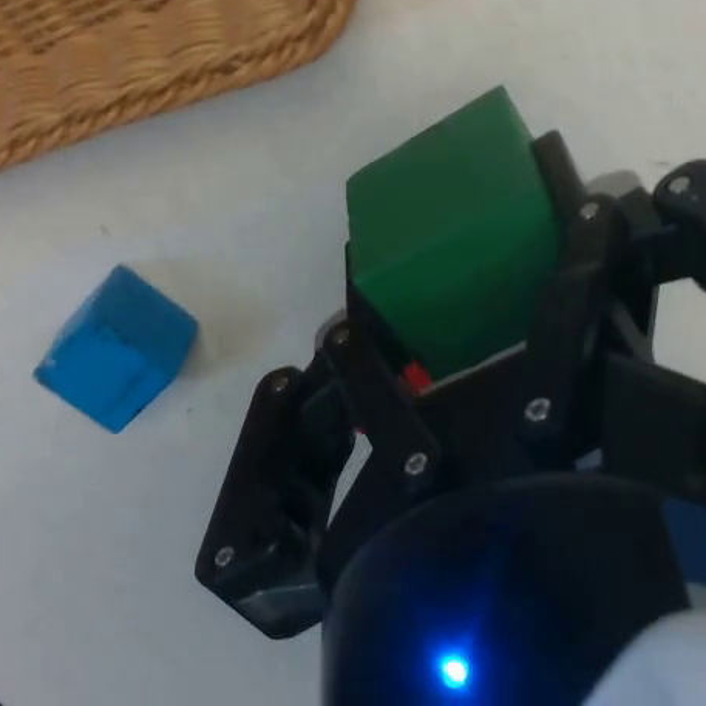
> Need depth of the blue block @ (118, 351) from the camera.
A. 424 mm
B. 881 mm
A.
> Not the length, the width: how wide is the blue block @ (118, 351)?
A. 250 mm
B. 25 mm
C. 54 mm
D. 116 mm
C.
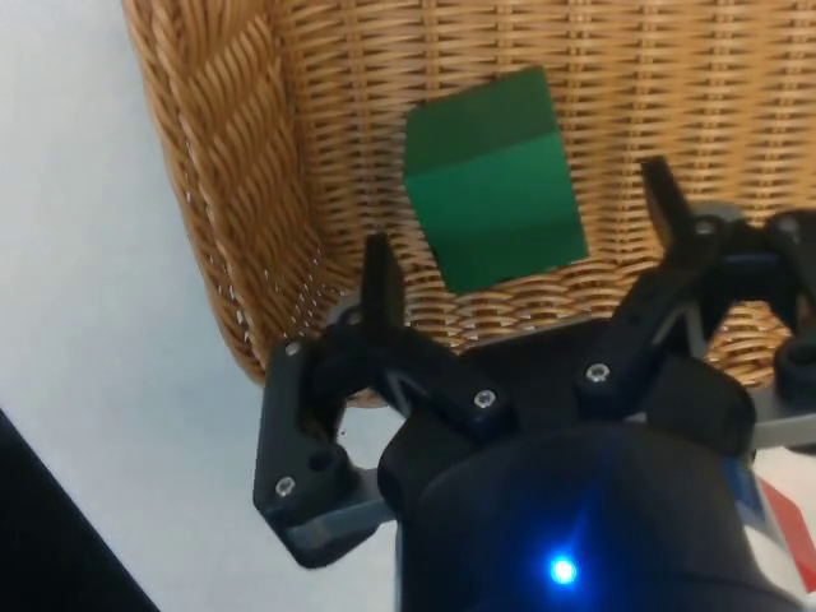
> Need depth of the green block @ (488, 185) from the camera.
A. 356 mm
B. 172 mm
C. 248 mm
C.
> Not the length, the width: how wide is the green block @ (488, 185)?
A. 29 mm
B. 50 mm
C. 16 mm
B.
